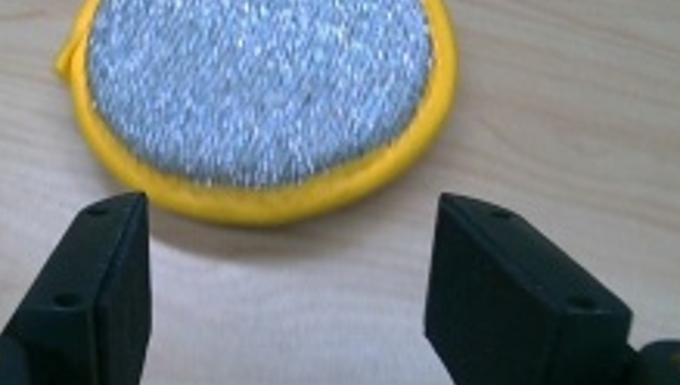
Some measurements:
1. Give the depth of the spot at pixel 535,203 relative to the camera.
21 cm
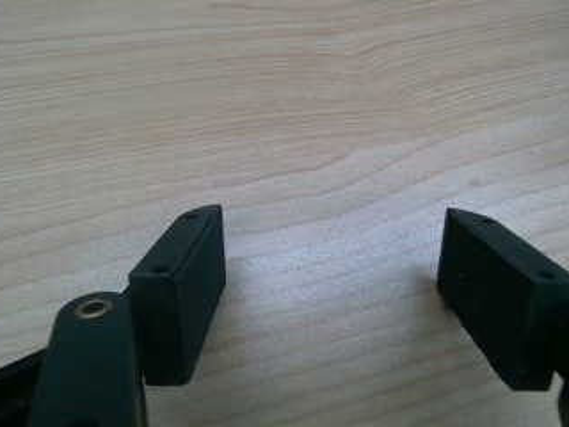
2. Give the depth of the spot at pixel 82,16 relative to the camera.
17 cm
